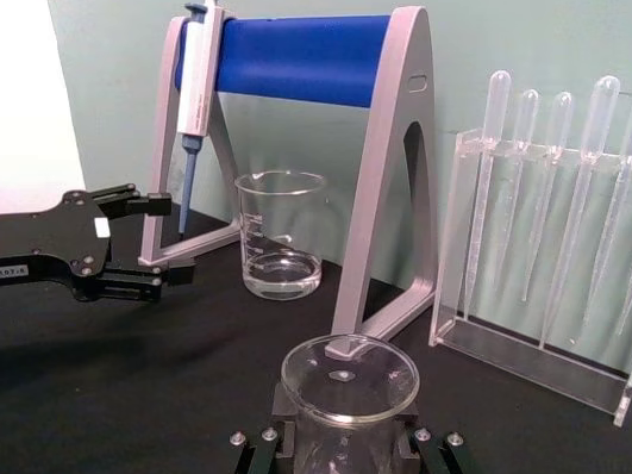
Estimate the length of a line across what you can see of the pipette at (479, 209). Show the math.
Real span ~ 20.1 cm
Edge pixels: (464, 307), (501, 71)
Span in the image = sqrt((501 - 464)**2 + (307 - 71)**2) = 239 px
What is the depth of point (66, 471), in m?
0.292
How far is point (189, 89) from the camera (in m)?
0.443
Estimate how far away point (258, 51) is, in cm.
41.9
